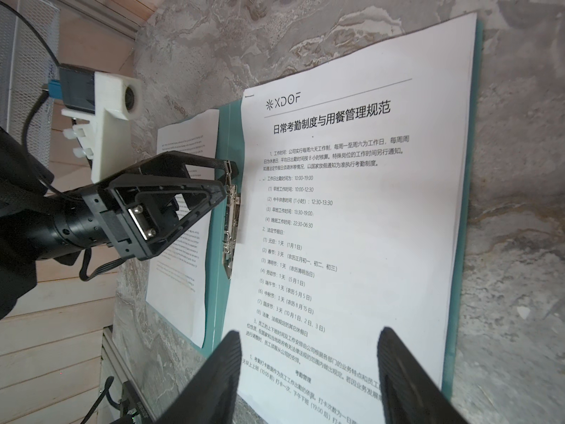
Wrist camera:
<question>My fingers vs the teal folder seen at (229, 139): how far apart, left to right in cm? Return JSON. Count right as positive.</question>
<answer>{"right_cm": -8.9}</answer>
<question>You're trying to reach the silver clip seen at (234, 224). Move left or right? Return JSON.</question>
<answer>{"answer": "left"}</answer>
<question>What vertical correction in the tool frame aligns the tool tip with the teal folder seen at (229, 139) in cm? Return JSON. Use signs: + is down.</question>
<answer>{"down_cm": -2.7}</answer>
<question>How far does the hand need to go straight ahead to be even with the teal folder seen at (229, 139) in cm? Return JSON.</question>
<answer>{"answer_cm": 23.9}</answer>
